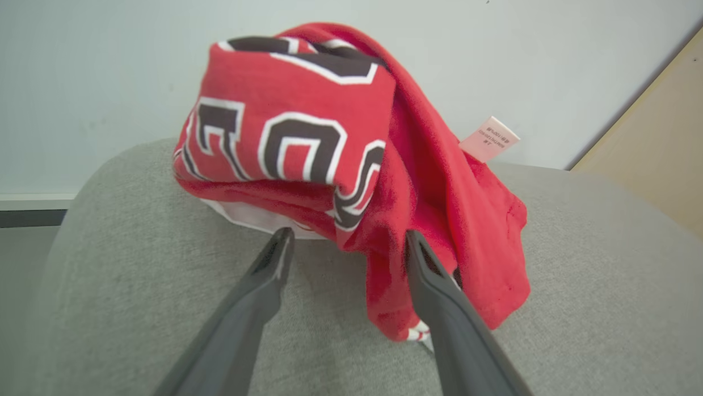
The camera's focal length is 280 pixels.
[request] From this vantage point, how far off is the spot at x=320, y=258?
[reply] 14.3 centimetres.
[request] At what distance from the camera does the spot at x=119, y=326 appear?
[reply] 11.0 centimetres.
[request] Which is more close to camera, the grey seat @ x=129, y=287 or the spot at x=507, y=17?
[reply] The grey seat @ x=129, y=287.
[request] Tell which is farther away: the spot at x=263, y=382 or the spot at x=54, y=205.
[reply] The spot at x=54, y=205.
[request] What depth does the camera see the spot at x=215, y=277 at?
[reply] 12.7 centimetres.
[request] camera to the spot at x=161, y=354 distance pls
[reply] 10.2 centimetres.
